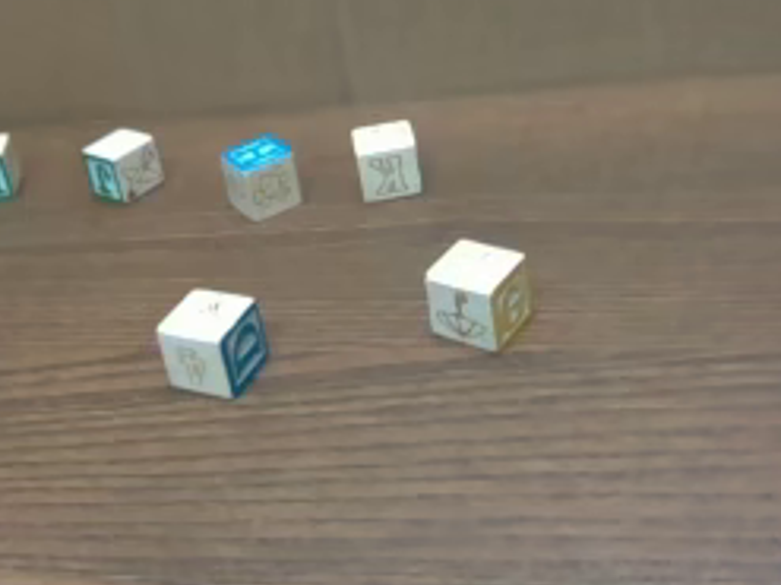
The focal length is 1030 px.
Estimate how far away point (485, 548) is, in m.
0.320
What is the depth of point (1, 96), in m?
0.731
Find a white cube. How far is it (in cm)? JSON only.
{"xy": [482, 292], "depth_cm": 39.5}
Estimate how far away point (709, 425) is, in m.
0.350
